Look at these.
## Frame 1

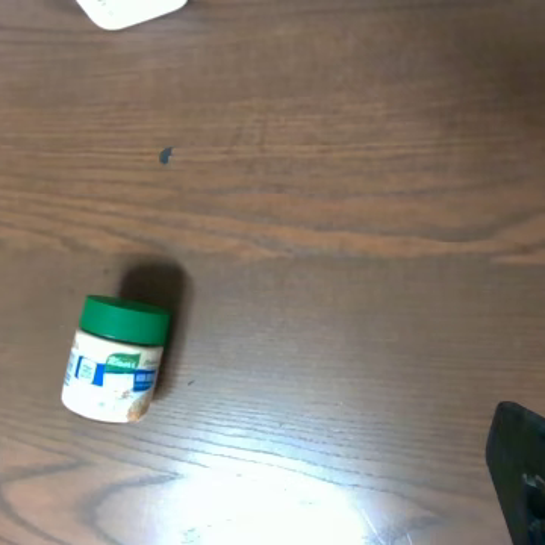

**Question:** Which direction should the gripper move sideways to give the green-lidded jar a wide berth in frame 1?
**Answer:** right

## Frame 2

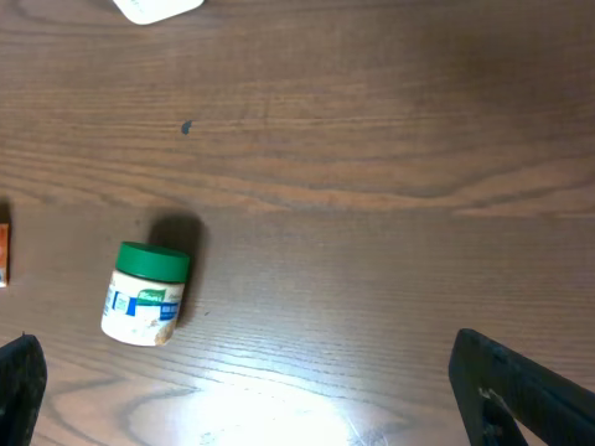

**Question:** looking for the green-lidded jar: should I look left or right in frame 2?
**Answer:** left

